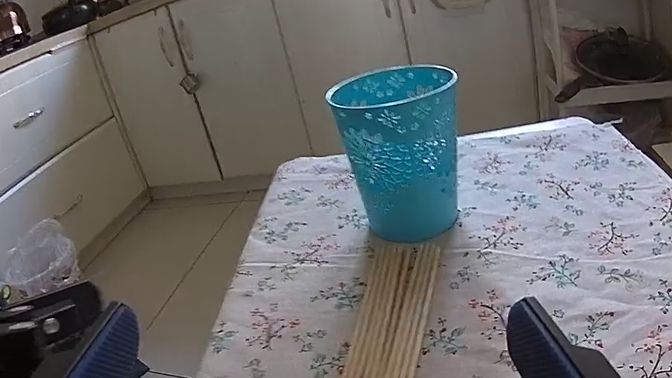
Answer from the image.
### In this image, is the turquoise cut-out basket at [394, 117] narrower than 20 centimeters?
Yes

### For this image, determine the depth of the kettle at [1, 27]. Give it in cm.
Roughly 129 centimeters

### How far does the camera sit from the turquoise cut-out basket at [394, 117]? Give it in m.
Roughly 0.39 meters

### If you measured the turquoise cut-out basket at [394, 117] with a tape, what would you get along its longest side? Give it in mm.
Roughly 194 millimeters

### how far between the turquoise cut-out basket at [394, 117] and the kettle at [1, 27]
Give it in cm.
Roughly 162 centimeters

